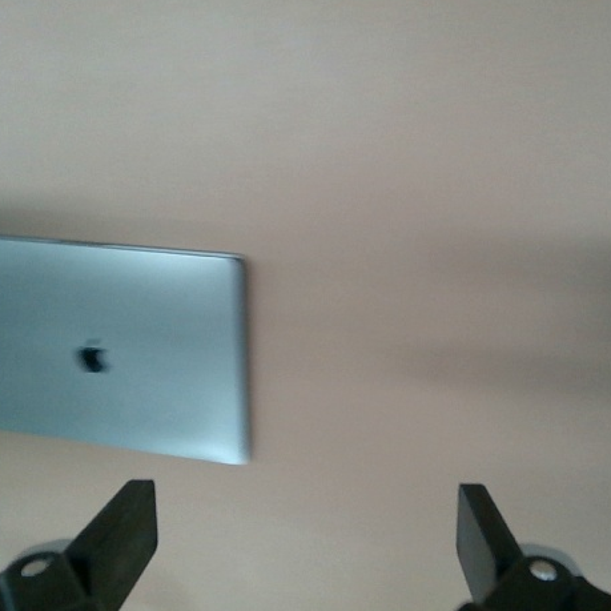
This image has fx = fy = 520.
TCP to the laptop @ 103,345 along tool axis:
329 mm
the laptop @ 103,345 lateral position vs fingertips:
Left 218 mm
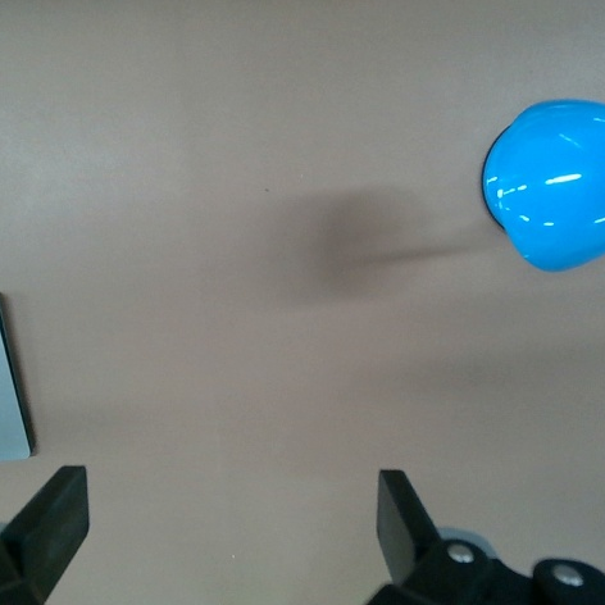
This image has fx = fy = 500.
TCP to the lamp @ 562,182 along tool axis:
167 mm
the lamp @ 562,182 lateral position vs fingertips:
Right 201 mm
